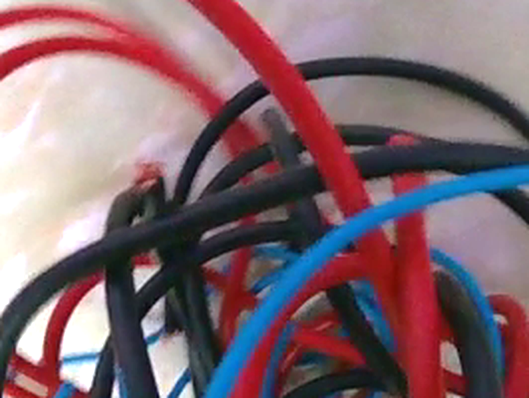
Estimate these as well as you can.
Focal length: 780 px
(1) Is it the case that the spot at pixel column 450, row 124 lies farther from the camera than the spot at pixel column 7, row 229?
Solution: no
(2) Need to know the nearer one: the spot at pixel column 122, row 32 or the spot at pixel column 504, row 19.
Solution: the spot at pixel column 504, row 19
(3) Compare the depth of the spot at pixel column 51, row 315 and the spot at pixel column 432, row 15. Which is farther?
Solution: the spot at pixel column 51, row 315
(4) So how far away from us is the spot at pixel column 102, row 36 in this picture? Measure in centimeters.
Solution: ~14.9 centimetres
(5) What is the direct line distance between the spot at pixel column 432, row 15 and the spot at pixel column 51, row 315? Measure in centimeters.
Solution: ~9.8 centimetres
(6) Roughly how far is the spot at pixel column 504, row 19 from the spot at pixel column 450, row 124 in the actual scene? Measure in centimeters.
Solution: ~1.9 centimetres
